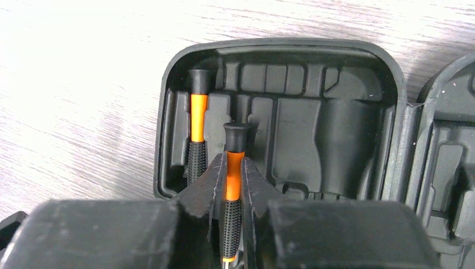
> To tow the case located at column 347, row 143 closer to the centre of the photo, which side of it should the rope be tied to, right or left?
left
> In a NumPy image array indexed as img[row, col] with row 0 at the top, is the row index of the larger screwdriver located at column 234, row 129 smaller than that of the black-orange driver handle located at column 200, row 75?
no
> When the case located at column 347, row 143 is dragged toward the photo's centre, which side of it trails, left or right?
right
